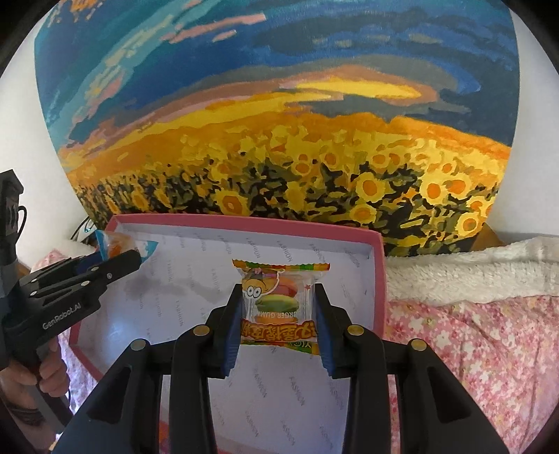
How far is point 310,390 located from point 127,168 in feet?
0.783

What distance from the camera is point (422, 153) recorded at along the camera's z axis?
105 mm

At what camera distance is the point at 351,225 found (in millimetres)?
156

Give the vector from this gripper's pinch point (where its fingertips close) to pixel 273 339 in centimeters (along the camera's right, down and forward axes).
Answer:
(-0.4, 1.4, -3.5)

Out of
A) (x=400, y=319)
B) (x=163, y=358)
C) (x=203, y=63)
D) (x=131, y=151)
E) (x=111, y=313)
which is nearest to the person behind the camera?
(x=163, y=358)

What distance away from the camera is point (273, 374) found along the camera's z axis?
0.411 feet

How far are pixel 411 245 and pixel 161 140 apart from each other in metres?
0.217

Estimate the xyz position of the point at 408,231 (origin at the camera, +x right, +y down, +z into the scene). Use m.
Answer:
(0.100, -0.002, 0.147)

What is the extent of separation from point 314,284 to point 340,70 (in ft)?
0.378

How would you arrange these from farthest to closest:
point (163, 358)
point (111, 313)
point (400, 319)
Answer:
point (111, 313) → point (400, 319) → point (163, 358)

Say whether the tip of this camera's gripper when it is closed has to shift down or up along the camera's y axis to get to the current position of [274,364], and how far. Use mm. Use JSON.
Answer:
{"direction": "down", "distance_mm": 53}

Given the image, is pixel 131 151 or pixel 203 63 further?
pixel 131 151

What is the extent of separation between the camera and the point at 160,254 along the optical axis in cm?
19.5

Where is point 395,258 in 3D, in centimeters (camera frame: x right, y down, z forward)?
(9.6, 2.1, 16.1)

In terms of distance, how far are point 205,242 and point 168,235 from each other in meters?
0.050

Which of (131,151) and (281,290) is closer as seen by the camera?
(281,290)

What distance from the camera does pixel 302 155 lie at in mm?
127

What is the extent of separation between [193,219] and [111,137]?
0.116 metres

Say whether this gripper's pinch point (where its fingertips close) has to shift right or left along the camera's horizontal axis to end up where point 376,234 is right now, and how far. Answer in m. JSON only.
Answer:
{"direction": "right", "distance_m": 0.062}

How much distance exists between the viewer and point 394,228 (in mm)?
149

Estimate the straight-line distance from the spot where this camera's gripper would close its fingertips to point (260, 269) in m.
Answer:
0.026

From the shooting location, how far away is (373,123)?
102mm

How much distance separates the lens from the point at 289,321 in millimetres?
98

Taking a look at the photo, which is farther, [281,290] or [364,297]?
[364,297]

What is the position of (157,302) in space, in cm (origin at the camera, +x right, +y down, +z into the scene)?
(-11.3, 6.3, 16.7)

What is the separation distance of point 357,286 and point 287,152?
0.104 metres

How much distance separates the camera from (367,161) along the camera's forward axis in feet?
0.391
